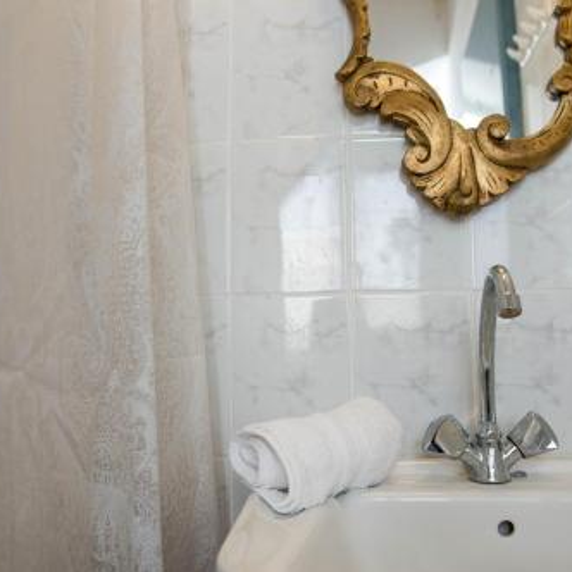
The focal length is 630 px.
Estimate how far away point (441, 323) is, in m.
0.799
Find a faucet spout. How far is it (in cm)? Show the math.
Pixel: (488, 435)
Edges: (486, 483), (500, 266)
Size in pixels = √((500 - 486)² + (483 - 266)²) = 217 px
Real size ≈ 24.8 cm
Depth = focal length × real size / size in pixels = 630 × 24.8 / 217 = 72.0 cm
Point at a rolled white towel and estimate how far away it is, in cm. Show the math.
Pixel: (317, 453)
Edges: (236, 472), (400, 435)
Size in pixels = √((400 - 236)² + (472 - 435)²) = 168 px
Real size ≈ 16.7 cm
Depth = focal length × real size / size in pixels = 630 × 16.7 / 168 = 62.6 cm
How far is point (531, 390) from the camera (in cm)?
78.4
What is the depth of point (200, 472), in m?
0.699
